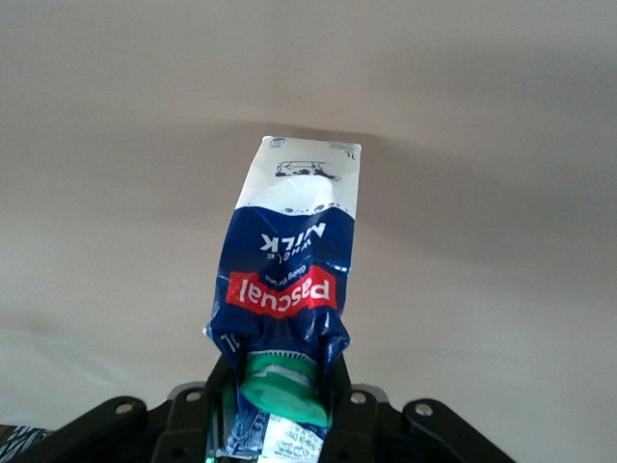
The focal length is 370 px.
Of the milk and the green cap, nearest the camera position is the green cap.
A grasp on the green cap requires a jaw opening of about 3 cm.
